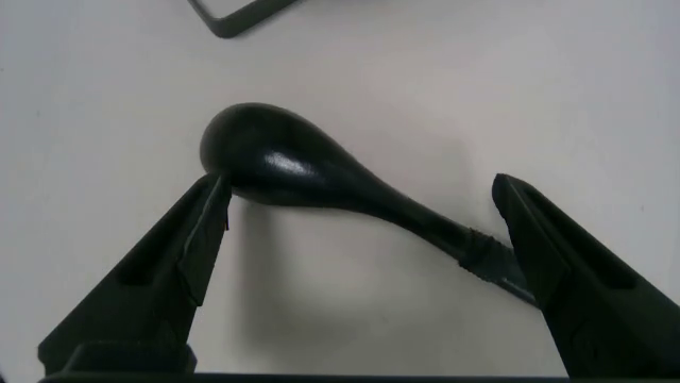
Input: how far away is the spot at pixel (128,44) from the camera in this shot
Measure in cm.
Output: 18.5 centimeters.
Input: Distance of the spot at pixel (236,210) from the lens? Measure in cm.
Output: The camera is 17.0 centimeters from the spot at pixel (236,210).
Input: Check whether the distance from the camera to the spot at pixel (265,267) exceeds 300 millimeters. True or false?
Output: False
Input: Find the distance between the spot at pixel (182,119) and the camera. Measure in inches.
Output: That's 7.0 inches.
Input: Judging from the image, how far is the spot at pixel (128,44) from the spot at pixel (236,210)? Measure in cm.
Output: Somewhere around 10.8 centimeters.
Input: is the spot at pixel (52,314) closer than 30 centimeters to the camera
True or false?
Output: True
